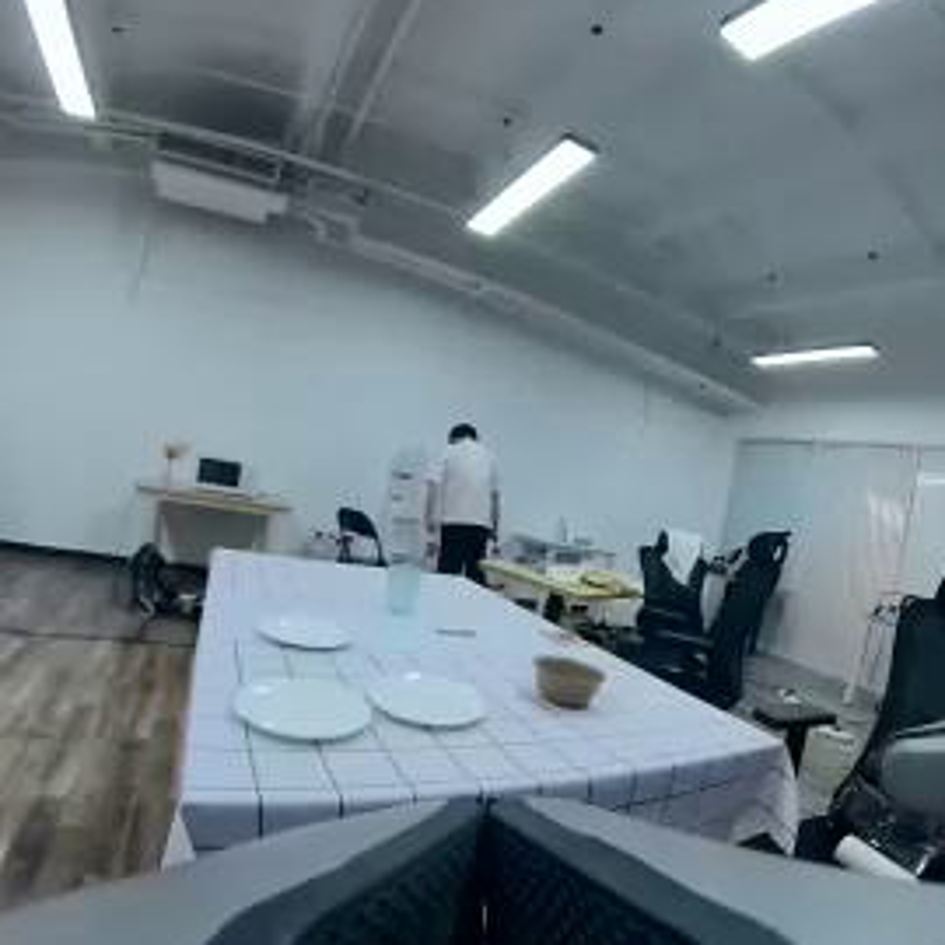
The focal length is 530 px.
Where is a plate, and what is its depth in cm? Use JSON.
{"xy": [285, 708], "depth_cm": 55.6}
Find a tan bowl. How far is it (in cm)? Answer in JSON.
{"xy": [565, 684], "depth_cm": 73.4}
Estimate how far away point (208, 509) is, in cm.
384.7
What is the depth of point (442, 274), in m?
4.042
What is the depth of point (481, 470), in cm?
353.0
